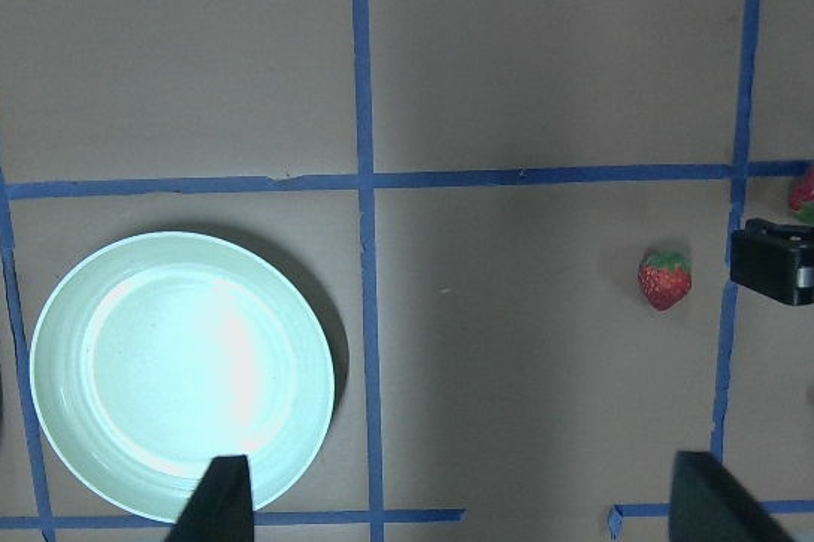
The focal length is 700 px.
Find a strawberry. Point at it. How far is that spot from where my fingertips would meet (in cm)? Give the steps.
Where the fingertips would meet: at (459, 474), depth ~ 15.9 cm
Strawberry: at (663, 276), depth ~ 43.1 cm
Ahead = object depth - fingertip depth = 43.1 - 15.9 = 27.2 cm
Right of the fingertips ~ 14.6 cm
Down from the fingertips ~ -5.6 cm
Distance = sqrt(ahead**2 + right**2 + down**2) = sqrt(27.2**2 + 14.6**2 + (-5.6)**2) = 31.4 cm
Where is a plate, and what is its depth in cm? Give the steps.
Location: (179, 353)
Edges: (33, 395), (329, 352)
Apparent size = sqrt((329 - 33)**2 + (395 - 352)**2) = 299 px
Actual size ~ 19.5 cm
Depth = focal length * actual size / apparent size = 700 * 19.5 / 299 = 45.7 cm
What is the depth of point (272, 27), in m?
0.426
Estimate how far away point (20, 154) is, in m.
0.443
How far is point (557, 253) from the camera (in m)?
0.455
